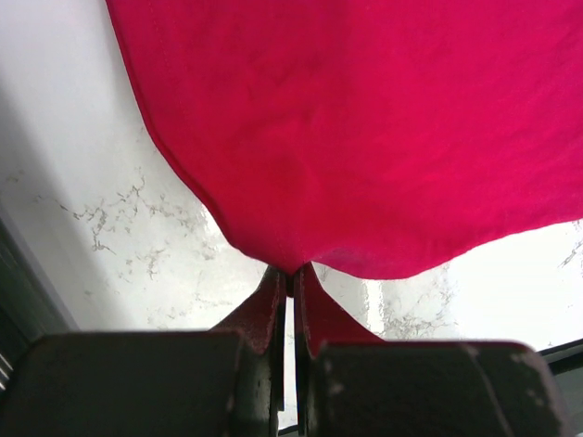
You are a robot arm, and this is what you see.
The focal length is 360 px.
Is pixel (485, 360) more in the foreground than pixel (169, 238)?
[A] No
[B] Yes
[B] Yes
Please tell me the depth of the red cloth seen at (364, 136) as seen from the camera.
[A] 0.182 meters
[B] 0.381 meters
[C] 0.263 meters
[A] 0.182 meters
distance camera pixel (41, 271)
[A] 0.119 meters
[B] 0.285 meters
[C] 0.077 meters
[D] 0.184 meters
[D] 0.184 meters
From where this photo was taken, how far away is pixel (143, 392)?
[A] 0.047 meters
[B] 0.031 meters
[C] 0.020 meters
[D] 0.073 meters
[B] 0.031 meters
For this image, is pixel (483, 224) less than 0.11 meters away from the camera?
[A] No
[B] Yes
[A] No
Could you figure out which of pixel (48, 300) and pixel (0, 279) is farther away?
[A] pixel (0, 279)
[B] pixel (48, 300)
[B] pixel (48, 300)
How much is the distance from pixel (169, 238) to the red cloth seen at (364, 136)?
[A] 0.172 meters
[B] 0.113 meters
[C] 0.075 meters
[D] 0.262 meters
[B] 0.113 meters
